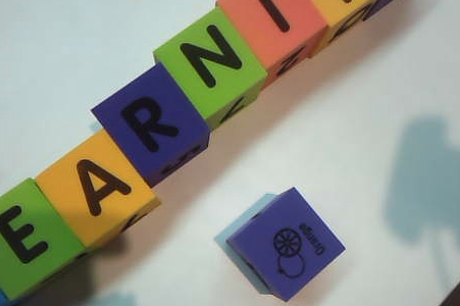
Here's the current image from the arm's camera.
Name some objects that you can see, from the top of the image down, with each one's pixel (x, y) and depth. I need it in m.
green letter block: [217, 70], 0.281 m
purple block: [151, 119], 0.274 m
yellow letter block: [95, 189], 0.268 m
purple block: [287, 244], 0.281 m

